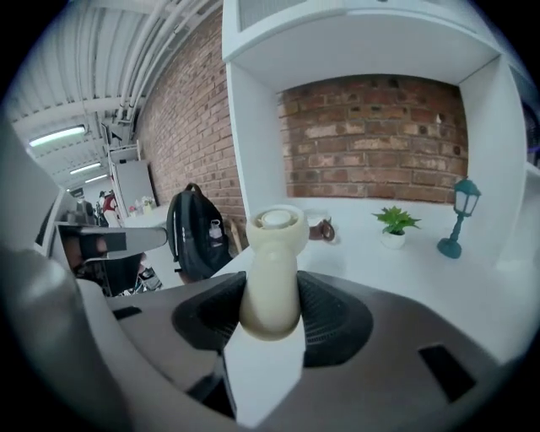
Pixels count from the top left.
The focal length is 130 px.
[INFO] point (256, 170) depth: 34.3 cm.
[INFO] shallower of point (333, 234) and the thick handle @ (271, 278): The thick handle @ (271, 278).
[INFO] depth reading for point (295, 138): 49.3 cm.
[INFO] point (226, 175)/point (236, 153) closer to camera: Point (236, 153).
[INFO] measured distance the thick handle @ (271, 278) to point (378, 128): 57.1 cm.
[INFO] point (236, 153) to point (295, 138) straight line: 32.5 cm.
